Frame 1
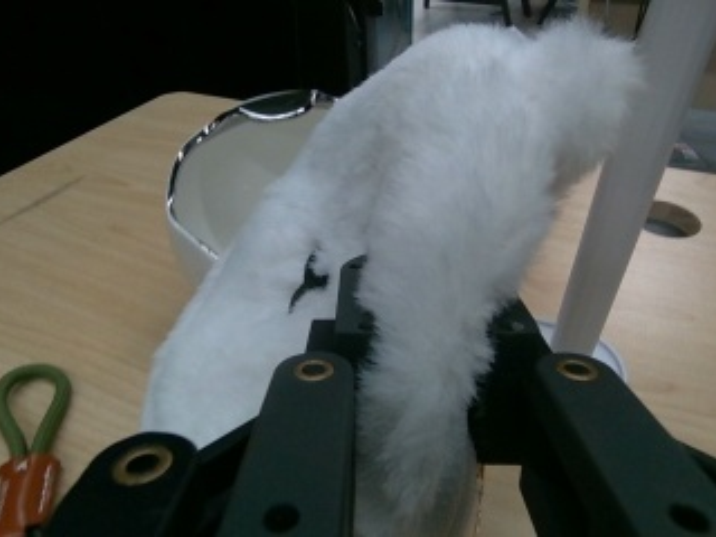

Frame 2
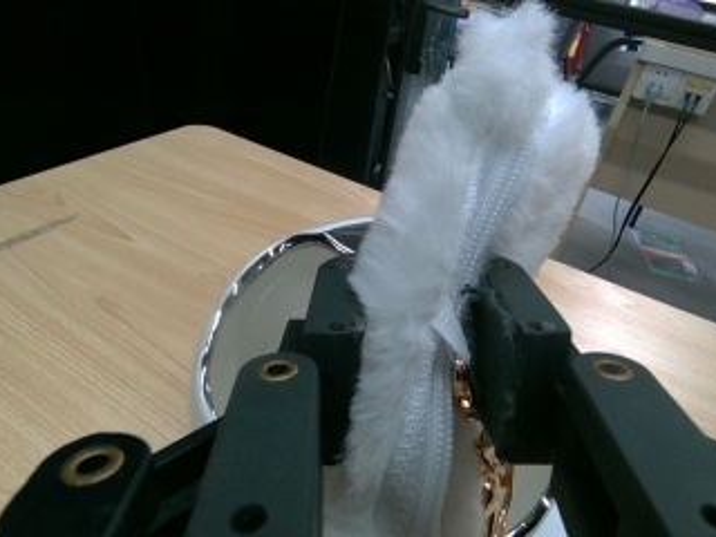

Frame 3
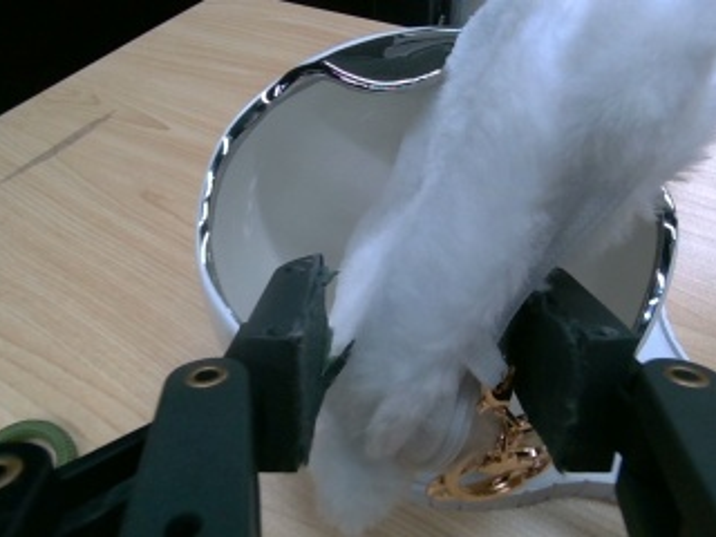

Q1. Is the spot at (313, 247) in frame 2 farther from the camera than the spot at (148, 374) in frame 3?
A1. No.

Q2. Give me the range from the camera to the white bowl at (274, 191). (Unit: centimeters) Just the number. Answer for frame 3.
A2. 15.3

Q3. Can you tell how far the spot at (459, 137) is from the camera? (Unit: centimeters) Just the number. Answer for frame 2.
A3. 8.6

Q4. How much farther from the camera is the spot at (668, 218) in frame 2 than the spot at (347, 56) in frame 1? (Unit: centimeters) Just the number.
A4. 66.0

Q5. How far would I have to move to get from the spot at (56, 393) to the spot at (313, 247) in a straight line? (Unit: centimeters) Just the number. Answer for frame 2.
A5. 16.4

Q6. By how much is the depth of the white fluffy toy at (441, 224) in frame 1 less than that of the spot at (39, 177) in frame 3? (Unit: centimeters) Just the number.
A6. 22.5

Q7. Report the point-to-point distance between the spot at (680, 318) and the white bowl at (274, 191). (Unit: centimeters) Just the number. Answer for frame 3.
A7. 18.0

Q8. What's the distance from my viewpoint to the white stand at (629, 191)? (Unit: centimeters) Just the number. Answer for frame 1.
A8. 16.9

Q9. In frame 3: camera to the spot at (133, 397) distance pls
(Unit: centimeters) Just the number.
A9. 20.6

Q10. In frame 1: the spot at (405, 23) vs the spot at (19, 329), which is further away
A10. spot at (405, 23)

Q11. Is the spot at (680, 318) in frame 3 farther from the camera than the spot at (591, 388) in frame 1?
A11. Yes.

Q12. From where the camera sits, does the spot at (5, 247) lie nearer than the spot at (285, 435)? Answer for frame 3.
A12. No.

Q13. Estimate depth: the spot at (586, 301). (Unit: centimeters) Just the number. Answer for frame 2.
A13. 35.9

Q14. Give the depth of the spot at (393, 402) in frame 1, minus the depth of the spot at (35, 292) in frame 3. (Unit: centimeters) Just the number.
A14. -17.0

